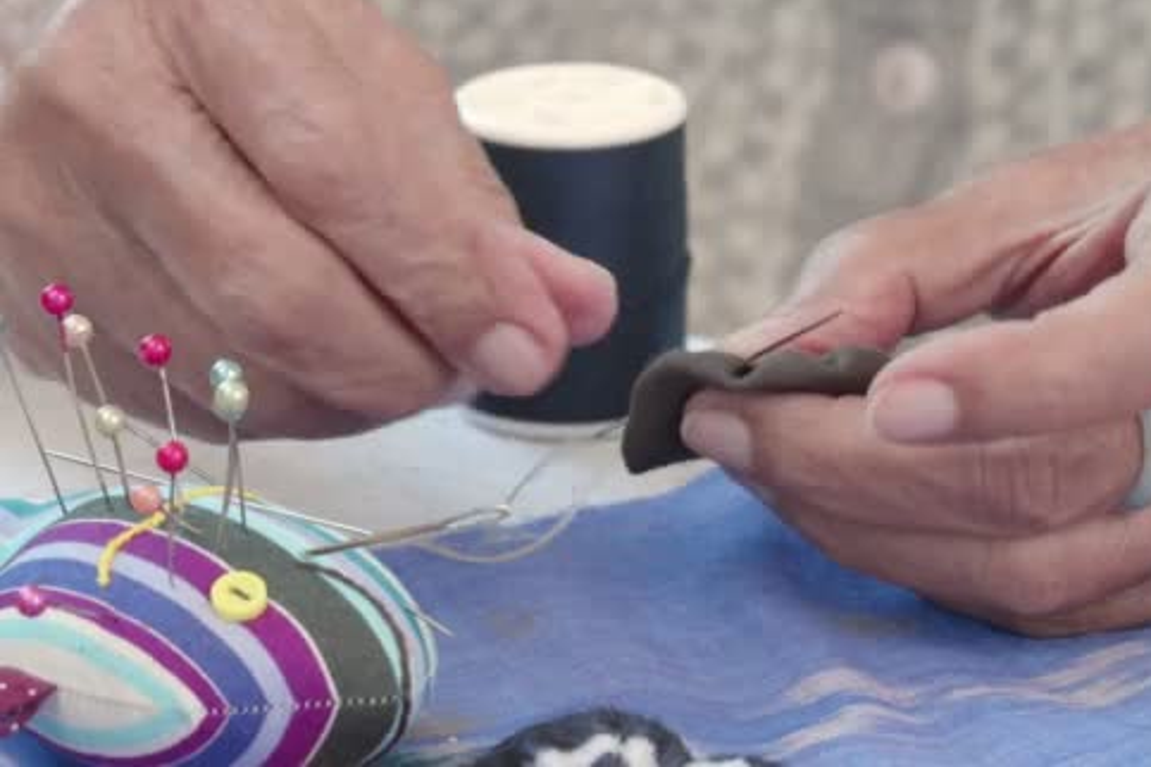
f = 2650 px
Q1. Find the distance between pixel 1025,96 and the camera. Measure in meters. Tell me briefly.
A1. That's 0.595 m.

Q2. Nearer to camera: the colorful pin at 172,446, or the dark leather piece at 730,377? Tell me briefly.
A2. The colorful pin is nearer.

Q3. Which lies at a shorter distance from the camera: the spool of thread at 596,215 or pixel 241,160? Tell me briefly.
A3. Going with pixel 241,160.

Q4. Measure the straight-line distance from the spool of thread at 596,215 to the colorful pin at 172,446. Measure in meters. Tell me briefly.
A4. I'd say 0.152 m.

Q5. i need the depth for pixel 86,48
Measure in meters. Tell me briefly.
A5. 0.383 m.

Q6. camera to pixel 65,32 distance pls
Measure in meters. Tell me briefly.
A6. 0.386 m, roughly.

